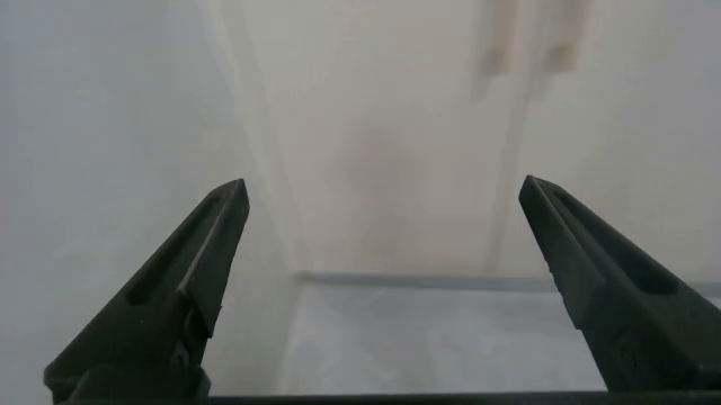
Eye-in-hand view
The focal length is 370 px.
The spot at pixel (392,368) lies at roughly 0.784 m from the camera.
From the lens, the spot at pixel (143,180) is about 0.365 m away.
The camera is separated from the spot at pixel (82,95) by 0.296 m.
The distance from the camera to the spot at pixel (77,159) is 0.299 m.
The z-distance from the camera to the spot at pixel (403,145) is 0.606 m.
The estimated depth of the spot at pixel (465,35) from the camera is 0.482 m.
